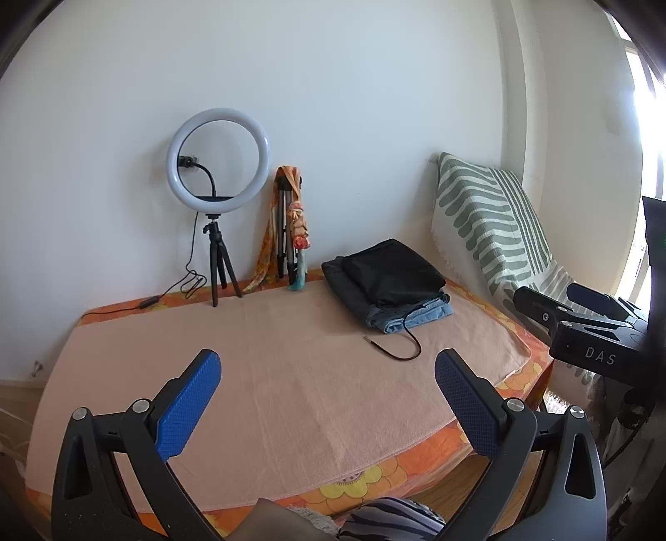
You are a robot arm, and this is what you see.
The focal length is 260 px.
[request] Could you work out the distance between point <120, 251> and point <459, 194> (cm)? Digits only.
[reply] 107.0
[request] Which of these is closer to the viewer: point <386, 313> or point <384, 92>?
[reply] point <386, 313>
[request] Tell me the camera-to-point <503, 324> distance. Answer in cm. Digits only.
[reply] 54.8
